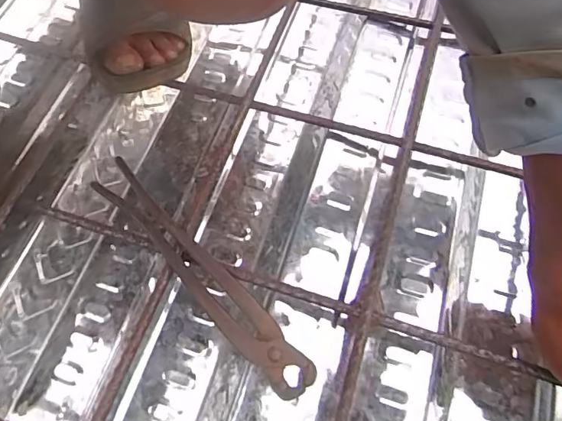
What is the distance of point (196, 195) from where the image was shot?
46.6 centimetres

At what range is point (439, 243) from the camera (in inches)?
15.60

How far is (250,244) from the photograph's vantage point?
0.449 meters

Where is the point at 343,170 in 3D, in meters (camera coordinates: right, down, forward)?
(0.054, -0.036, 0.418)

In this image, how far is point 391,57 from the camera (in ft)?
1.536

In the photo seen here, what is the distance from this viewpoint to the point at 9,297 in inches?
15.59

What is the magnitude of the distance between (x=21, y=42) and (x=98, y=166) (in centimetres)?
16.5

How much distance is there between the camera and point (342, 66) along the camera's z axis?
521 millimetres

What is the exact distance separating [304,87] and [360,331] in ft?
0.919

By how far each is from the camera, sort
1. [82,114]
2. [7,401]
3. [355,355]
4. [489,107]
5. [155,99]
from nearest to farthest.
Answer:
[489,107] → [355,355] → [7,401] → [82,114] → [155,99]

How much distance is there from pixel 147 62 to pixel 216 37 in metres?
0.135

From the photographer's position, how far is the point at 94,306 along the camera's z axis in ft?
1.411

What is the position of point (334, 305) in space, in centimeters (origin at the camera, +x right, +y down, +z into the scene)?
(3.9, 6.8, 36.2)

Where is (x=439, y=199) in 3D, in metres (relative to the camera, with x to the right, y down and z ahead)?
(0.132, -0.011, 0.408)

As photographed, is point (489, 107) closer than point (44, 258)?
Yes

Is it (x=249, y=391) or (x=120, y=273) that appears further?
(x=120, y=273)

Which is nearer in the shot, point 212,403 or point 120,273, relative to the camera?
point 212,403

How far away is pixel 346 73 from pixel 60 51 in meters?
0.295

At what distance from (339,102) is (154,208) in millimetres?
200

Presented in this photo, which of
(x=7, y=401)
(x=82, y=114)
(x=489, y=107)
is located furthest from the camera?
(x=82, y=114)

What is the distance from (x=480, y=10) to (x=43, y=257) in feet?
1.242

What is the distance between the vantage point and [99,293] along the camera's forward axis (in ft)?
1.423

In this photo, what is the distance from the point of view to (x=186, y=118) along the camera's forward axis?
501 millimetres
